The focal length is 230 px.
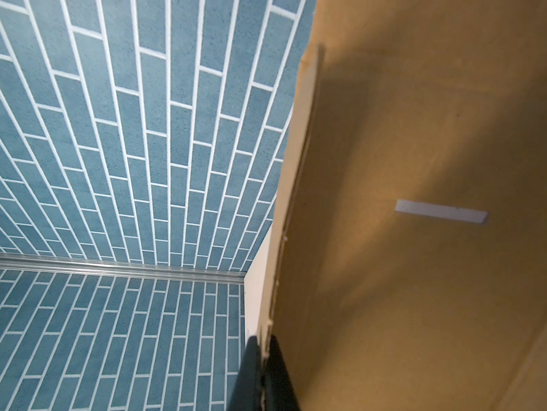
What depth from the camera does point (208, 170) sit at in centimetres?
49.3

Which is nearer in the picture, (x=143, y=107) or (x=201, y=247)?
(x=143, y=107)

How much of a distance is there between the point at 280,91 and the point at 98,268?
74.8cm

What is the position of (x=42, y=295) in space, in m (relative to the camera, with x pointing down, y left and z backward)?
(0.244, 0.670, -0.619)

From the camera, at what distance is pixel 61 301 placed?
62.7 centimetres

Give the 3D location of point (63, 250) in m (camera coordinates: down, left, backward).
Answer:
(0.125, 0.629, -0.648)

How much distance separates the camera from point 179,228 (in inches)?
24.78

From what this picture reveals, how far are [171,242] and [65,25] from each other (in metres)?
0.50

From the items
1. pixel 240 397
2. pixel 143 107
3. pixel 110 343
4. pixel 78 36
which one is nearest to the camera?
pixel 240 397

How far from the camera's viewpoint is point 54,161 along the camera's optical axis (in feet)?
1.43

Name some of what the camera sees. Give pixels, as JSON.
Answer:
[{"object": "upright box panel", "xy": [424, 213]}]

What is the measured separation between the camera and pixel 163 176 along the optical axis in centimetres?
49.2

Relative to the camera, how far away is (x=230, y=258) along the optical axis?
30.43 inches

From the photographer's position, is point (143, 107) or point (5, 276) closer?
point (143, 107)

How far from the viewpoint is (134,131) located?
16.20 inches

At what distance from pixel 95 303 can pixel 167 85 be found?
0.65 meters

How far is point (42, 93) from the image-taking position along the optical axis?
1.149ft

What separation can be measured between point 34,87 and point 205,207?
35.4cm
